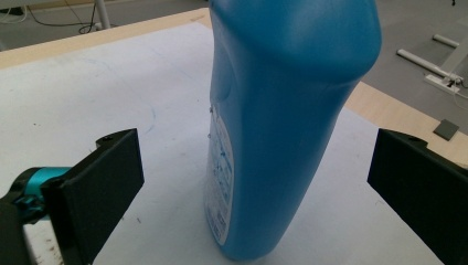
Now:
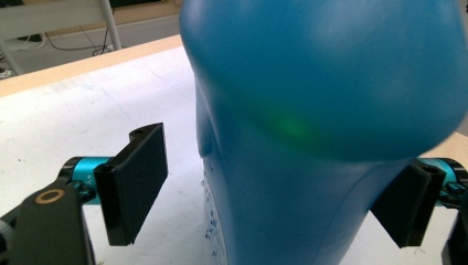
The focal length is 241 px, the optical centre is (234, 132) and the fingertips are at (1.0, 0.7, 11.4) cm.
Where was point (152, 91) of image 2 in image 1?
[154, 67]
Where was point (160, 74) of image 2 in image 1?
[160, 52]
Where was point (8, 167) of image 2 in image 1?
[25, 130]
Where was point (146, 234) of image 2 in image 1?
[154, 188]
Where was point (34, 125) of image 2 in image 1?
[44, 94]
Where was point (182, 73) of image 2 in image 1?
[180, 52]
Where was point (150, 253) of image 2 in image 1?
[160, 201]
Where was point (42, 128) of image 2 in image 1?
[52, 97]
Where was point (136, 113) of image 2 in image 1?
[139, 86]
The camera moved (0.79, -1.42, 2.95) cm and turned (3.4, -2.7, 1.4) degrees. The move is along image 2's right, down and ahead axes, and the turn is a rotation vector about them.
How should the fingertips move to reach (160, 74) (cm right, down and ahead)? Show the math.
Match in image 1: (160, 52)
Lens distortion: small, but there's too little parallax to triangulate reliably
Estimated depth ≈ 34.0 cm
Right of the camera = (x - centre x) · depth / focal length = (160 - 234) · 34.0 / 241 = -10.4 cm
Down from the camera = (y - centre y) · depth / focal length = (74 - 132) · 34.0 / 241 = -8.2 cm
From the fingertips = (right, down, depth) - fingertips = (-10.4, -8.2, 34.0) - (1.0, 0.7, 11.4) = (-11.4, -8.9, 22.6) cm
Between the fingers? no
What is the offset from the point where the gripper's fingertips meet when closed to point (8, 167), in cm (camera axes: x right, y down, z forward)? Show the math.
Match in image 1: (25, 130)
Lens distortion: small
Corrected for the turn = (25, 130) rotated by (-3.4, 2.7, -1.4) degrees = (44, 149)
Parallax in x = 44 - 8 = 36 px
Pixels from centre = 44 - 234 = -190 px
Depth = (focal length · move right - pixels from centre · move ahead) / parallax = (241 · 0.79 - (-190) · 2.95) / 36 = (190.39 - (-560.5)) / 36 = 750.89 / 36 = 20.9 cm
Right of the camera ≈ -19.8 cm
Down from the camera ≈ 3.0 cm
From the fingertips = (right, down, depth) - fingertips = (-19.8, 3.0, 20.9) - (1.0, 0.7, 11.4) = (-20.8, 2.3, 9.5) cm
Between the fingers? no
